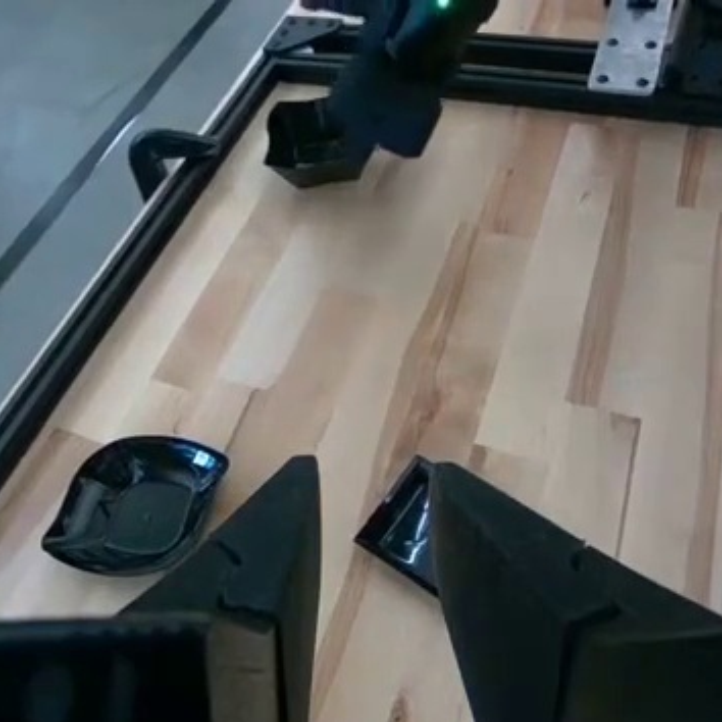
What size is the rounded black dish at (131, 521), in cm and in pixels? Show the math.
Physical size ≈ 8.2 cm
Edges: (106, 573), (162, 438)
Size in pixels = √((162 - 106)² + (573 - 438)²) = 146 px
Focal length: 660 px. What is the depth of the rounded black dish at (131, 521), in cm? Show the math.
Depth = focal length · physical size / size in pixels = 660 · 8.2 / 146 = 37.1 cm
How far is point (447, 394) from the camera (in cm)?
41.2
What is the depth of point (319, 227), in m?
0.51
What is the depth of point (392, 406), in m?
0.41
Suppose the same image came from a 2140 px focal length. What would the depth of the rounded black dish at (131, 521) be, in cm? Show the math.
Depth = focal length · physical size / size in pixels = 2140 · 8.2 / 146 = 120.2 cm
